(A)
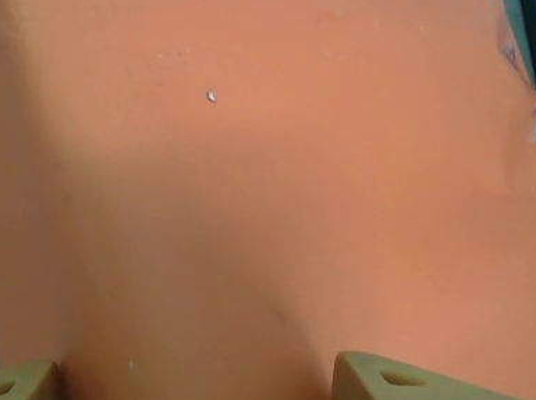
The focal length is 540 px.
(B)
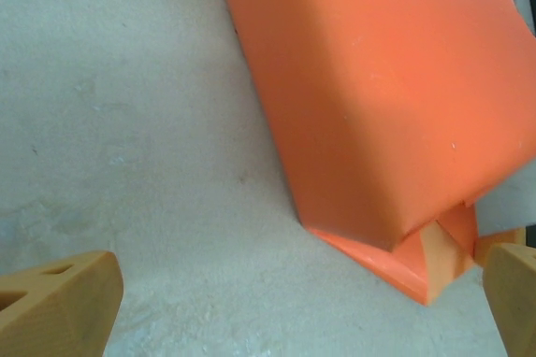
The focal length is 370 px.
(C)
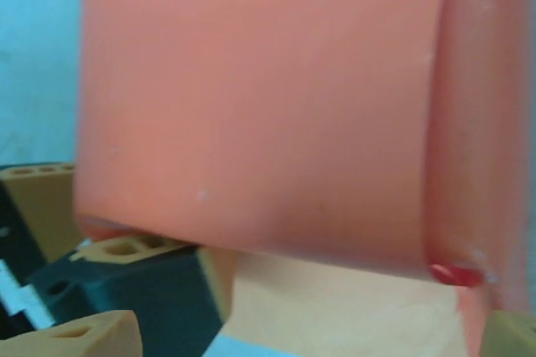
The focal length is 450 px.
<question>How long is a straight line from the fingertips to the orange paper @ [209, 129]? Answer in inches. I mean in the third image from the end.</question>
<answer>1.7 in.</answer>
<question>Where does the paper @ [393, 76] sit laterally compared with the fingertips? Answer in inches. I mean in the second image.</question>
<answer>1.5 in right.</answer>
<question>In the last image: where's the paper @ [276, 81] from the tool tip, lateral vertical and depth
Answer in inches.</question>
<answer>0.4 in left, then 1.6 in up, then 1.8 in forward.</answer>
